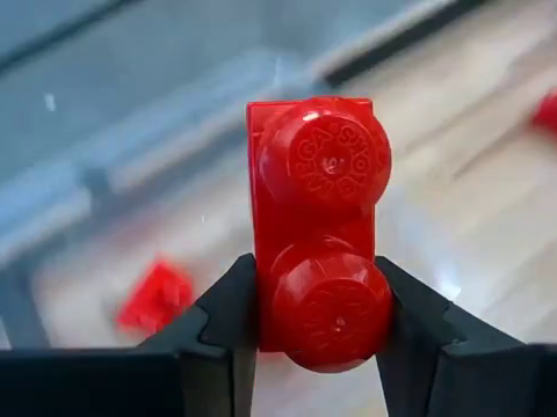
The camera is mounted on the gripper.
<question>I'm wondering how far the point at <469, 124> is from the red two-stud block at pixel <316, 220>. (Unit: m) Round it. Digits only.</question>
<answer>0.35</answer>
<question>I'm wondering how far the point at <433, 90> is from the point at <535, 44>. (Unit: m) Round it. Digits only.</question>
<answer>0.13</answer>
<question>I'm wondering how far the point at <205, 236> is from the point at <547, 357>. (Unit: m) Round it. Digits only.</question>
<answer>0.34</answer>
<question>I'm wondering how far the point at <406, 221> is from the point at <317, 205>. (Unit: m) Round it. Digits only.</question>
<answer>0.29</answer>
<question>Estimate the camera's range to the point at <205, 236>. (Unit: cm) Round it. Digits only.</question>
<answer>36</answer>
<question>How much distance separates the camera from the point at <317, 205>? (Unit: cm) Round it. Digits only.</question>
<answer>8</answer>
